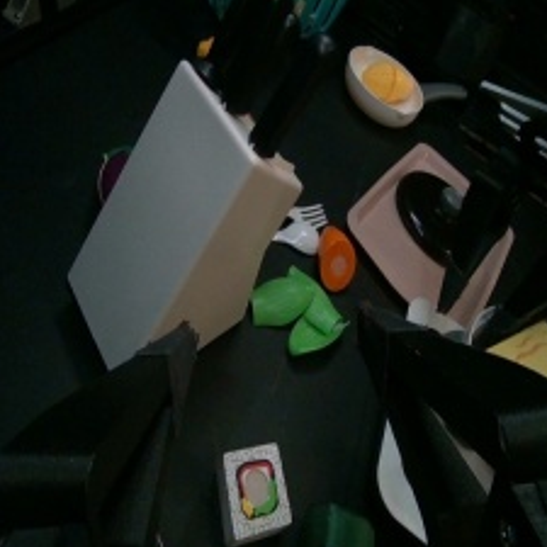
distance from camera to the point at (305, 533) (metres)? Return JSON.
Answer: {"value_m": 0.233}
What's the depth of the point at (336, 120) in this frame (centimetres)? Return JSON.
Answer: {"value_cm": 47.5}
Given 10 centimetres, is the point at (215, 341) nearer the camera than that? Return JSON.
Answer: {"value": false}
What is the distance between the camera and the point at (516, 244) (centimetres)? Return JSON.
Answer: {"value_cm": 47.2}
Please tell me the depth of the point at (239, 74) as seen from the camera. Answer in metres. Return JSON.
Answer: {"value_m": 0.198}
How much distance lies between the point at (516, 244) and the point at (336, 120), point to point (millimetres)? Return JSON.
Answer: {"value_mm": 251}
